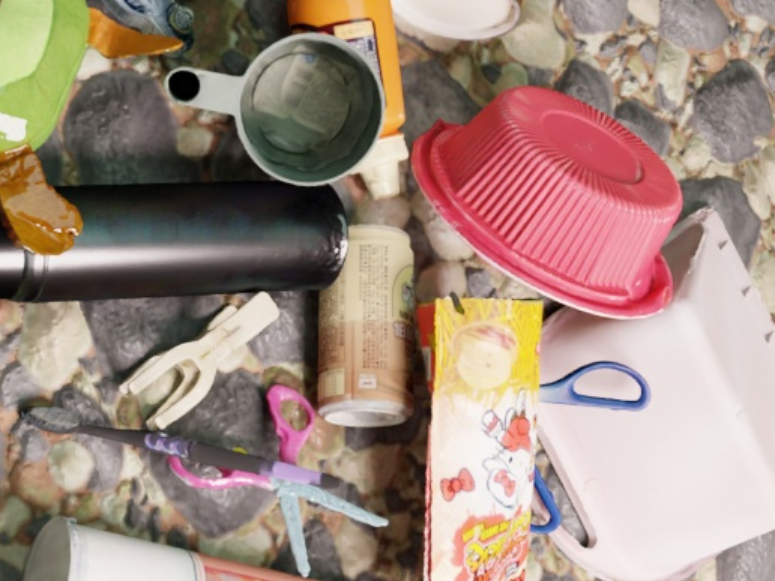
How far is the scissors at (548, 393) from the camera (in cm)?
88.3
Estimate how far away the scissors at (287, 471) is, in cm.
80.5
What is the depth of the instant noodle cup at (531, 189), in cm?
88.2
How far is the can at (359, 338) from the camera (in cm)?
84.8
